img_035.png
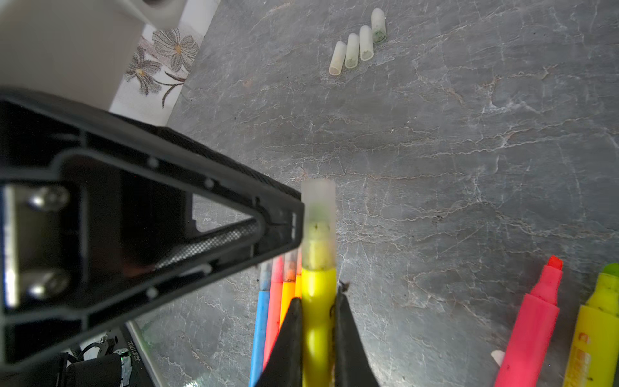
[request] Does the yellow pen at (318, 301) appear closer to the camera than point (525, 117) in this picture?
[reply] Yes
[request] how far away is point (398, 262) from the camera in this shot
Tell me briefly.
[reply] That's 0.184 metres.
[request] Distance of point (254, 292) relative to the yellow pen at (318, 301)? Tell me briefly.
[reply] Straight line: 0.200 metres.
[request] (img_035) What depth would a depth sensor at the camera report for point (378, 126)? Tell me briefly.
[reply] About 0.230 metres.
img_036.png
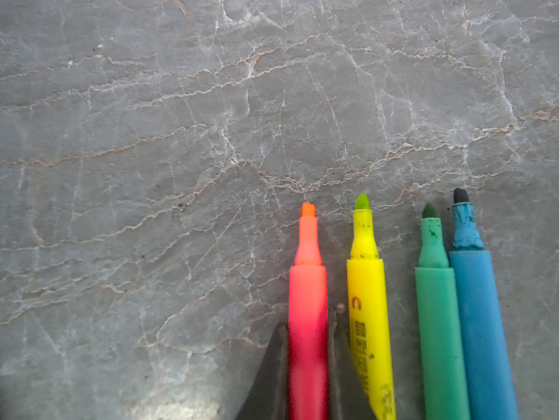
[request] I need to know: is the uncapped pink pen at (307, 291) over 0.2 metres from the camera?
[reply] No
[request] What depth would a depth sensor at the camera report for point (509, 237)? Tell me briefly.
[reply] Maybe 0.100 metres.
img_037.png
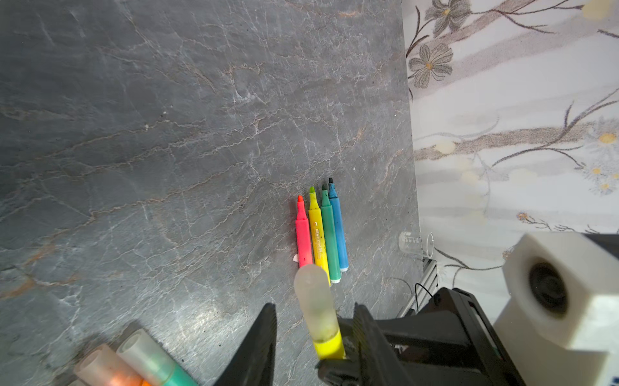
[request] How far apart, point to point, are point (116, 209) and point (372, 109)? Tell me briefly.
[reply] Somewhere around 0.374 metres.
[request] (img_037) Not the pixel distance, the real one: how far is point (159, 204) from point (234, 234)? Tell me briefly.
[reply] Best guess: 0.063 metres.
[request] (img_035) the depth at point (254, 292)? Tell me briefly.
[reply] 0.255 metres from the camera.
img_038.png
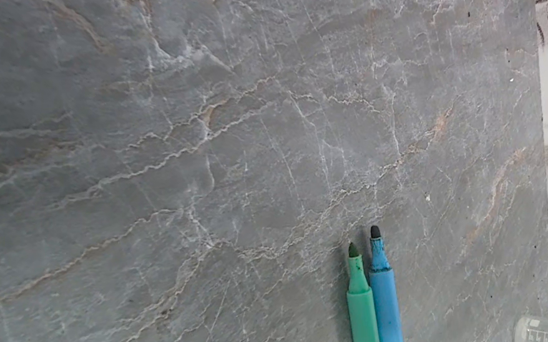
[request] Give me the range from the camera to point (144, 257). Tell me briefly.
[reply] Depth: 0.175 metres.
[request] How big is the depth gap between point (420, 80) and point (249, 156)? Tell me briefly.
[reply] 0.090 metres farther.
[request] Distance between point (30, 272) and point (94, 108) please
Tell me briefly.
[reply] Close to 0.055 metres.
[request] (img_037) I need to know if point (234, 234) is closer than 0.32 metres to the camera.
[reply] Yes
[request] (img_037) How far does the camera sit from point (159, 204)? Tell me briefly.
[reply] 0.155 metres, roughly.
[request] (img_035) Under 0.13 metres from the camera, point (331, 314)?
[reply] Yes
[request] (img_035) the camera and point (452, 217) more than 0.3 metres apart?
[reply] No
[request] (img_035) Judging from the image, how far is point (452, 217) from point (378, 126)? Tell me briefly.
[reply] Around 0.108 metres.
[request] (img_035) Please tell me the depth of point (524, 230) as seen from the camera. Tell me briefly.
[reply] Somewhere near 0.149 metres.
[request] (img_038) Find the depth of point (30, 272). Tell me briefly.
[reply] Point (30, 272) sits about 0.155 metres away.
